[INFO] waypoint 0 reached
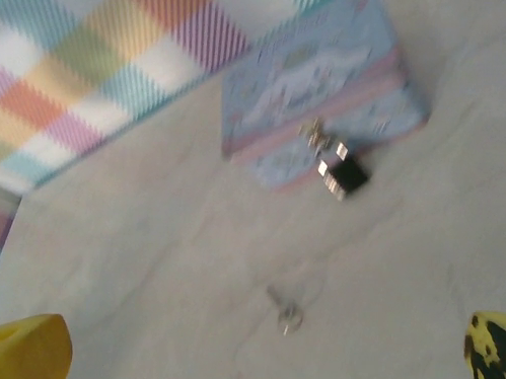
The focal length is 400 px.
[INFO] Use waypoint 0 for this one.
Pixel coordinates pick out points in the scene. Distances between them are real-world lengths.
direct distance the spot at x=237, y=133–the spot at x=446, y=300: 22 cm.
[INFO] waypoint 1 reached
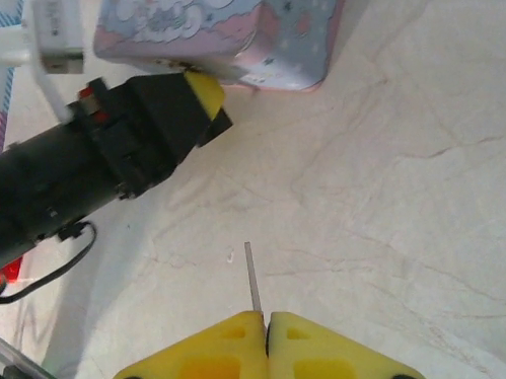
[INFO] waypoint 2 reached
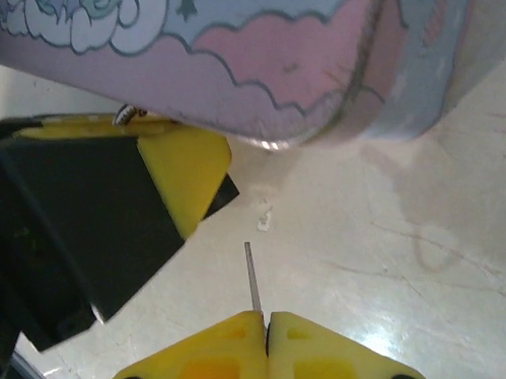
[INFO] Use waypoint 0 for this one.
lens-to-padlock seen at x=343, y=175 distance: 34 cm.
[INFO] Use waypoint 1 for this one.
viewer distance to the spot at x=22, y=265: 53 cm.
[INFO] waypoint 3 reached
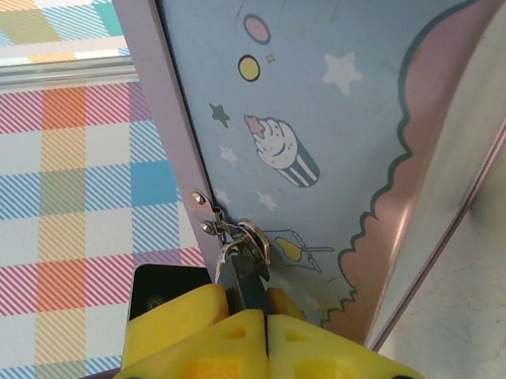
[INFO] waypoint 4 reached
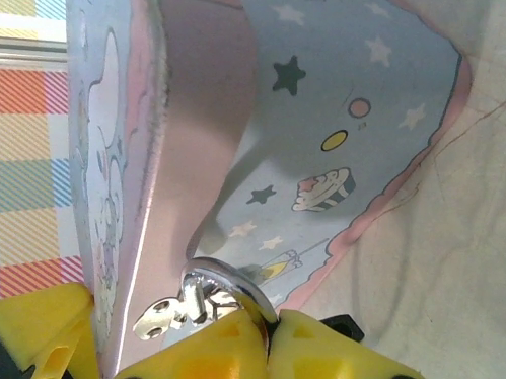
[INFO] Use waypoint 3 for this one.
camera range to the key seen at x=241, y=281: 11 cm.
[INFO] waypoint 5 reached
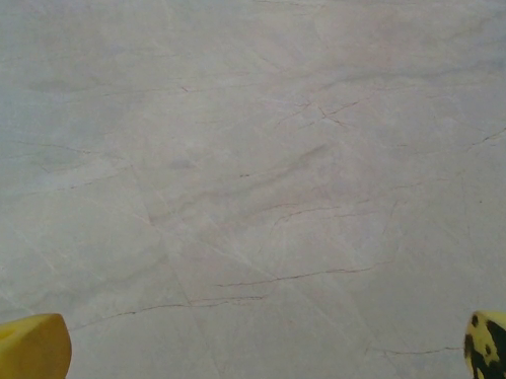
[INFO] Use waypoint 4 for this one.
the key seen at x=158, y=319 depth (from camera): 11 cm.
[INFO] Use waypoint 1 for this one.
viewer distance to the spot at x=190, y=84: 25 cm.
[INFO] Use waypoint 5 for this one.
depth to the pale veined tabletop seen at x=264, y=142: 21 cm.
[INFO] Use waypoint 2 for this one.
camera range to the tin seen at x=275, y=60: 6 cm.
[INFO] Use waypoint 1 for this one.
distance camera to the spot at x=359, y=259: 23 cm.
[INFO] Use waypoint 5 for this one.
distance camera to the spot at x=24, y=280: 17 cm.
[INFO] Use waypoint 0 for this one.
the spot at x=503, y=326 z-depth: 8 cm.
